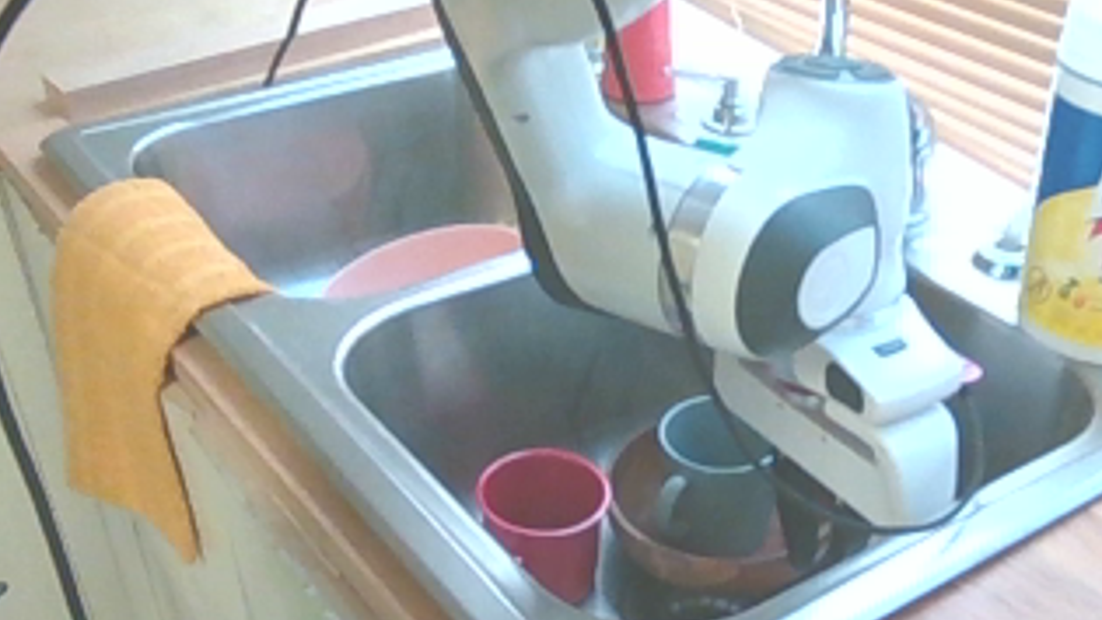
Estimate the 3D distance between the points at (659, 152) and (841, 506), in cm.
25.4
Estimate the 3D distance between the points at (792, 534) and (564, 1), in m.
0.47
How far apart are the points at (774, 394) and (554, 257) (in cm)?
19.6
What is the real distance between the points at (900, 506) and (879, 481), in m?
0.02
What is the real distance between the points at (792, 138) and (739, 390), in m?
0.24
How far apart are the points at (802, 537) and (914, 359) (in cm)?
19.0
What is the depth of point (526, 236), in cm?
71.4
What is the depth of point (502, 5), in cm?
52.2
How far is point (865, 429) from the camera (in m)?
0.75
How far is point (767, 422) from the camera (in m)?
0.87
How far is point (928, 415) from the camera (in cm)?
75.6
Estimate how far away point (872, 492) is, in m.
0.78
